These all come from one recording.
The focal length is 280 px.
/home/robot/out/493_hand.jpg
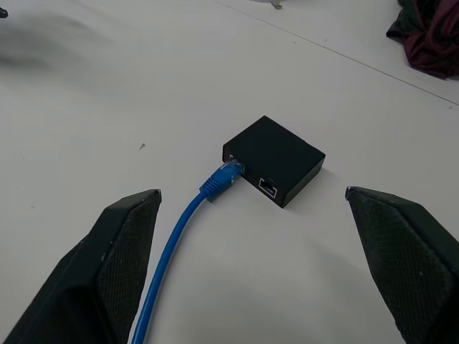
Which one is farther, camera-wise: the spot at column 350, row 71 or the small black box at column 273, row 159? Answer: spot at column 350, row 71
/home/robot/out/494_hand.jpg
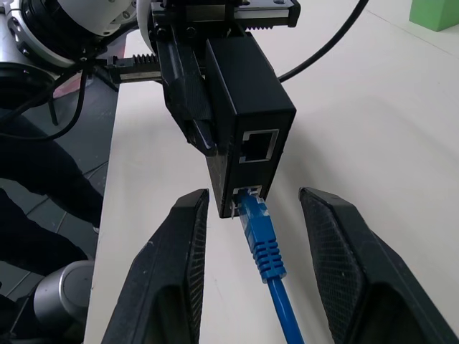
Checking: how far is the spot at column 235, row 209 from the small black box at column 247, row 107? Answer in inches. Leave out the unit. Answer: 2.0
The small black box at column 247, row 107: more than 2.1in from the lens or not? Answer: yes
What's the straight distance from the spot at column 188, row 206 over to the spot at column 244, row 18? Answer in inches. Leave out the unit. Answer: 3.7
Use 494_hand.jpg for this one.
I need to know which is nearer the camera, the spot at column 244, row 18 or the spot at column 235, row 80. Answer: spot at column 235, row 80
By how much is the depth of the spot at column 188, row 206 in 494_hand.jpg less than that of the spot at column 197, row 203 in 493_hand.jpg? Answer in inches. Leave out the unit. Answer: 3.5
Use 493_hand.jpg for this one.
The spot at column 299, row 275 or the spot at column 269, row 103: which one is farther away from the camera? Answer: spot at column 269, row 103
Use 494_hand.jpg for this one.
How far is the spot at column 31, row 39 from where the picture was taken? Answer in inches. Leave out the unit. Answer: 8.1
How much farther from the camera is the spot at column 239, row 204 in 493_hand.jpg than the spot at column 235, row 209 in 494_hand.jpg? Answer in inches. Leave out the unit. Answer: 2.3
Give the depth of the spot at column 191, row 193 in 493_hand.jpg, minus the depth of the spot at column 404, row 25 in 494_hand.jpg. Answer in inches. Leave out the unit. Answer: -6.2
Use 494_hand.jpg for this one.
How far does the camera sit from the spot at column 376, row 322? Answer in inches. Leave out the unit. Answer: 2.3
